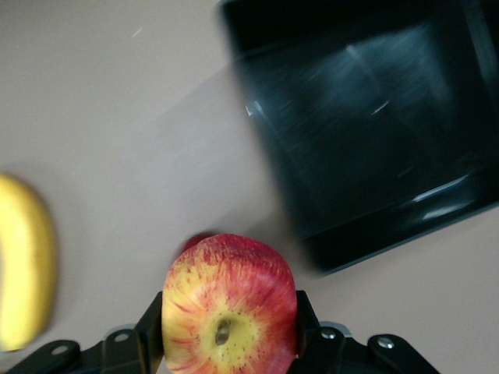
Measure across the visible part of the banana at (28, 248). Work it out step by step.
Actual span ≈ 15.4 cm
Edges: (28, 187), (28, 343)
Span in pixels = 343 − 187 = 156 px
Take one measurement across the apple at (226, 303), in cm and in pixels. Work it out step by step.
Actual span ≈ 5.9 cm
Edges: (162, 303), (296, 303)
Span in pixels = 296 − 162 = 134 px
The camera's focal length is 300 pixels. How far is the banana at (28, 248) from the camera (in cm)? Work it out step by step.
Depth = focal length × actual span / span in pixels = 300 × 15.4 / 156 = 29.6 cm
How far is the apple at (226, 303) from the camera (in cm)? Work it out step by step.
Depth = focal length × actual span / span in pixels = 300 × 5.9 / 134 = 13.2 cm
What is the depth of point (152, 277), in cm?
33.0
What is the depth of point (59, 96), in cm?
31.8
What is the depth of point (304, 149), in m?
0.34
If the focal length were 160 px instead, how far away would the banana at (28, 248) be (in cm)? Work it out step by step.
Depth = focal length × actual span / span in pixels = 160 × 15.4 / 156 = 15.8 cm
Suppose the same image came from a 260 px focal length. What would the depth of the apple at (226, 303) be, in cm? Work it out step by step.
Depth = focal length × actual span / span in pixels = 260 × 5.9 / 134 = 11.4 cm
